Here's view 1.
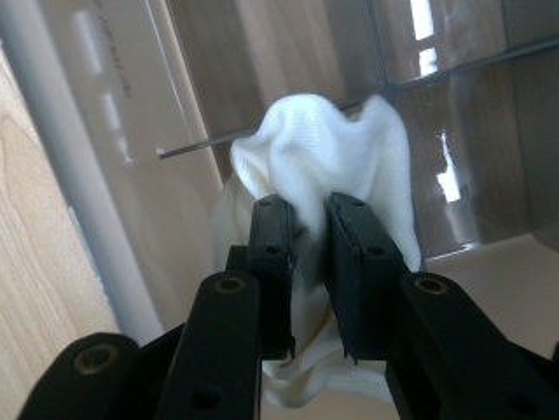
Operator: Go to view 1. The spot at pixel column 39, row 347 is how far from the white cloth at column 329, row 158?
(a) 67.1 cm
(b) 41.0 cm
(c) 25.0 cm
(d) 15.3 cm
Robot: d
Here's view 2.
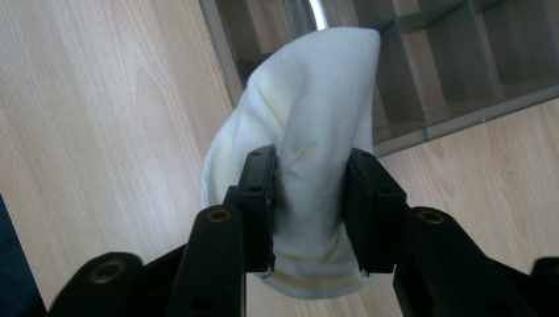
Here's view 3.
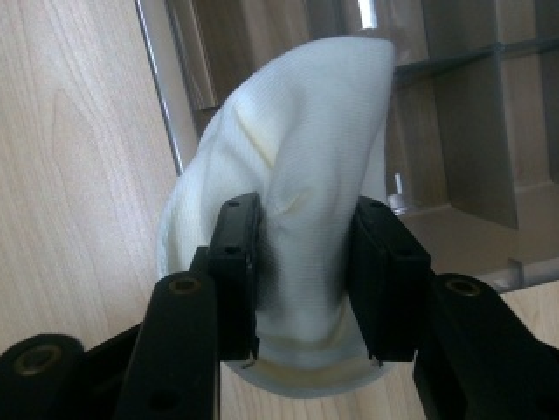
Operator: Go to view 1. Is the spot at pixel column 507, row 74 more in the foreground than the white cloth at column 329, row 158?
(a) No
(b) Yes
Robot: a
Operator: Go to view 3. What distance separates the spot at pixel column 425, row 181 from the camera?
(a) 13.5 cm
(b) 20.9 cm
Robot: b
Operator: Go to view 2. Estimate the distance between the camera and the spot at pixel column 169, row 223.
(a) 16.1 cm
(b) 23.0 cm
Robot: b
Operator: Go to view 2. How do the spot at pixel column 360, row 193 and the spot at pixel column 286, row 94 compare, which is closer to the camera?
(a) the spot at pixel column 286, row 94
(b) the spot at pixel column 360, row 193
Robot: b
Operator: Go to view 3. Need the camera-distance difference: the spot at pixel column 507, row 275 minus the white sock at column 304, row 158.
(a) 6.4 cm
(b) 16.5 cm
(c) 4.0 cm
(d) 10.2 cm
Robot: c
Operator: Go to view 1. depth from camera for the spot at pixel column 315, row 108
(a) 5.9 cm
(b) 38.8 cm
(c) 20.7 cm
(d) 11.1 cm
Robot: d
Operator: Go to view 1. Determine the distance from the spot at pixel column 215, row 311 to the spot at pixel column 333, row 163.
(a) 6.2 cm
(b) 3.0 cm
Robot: a
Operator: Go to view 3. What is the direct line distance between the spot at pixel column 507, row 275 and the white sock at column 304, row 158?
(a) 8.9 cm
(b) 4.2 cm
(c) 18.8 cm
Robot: a
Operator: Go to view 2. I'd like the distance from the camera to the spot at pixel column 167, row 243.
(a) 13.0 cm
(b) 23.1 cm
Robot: b
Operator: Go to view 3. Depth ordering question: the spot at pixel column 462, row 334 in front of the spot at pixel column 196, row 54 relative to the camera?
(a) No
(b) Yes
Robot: b
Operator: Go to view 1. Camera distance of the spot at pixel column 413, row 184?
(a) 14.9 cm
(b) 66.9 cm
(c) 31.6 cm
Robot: a
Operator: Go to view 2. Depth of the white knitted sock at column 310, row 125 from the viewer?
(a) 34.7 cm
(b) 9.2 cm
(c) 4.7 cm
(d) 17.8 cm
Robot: b
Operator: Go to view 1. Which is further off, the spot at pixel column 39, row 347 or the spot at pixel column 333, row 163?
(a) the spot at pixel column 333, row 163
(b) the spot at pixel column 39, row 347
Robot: b
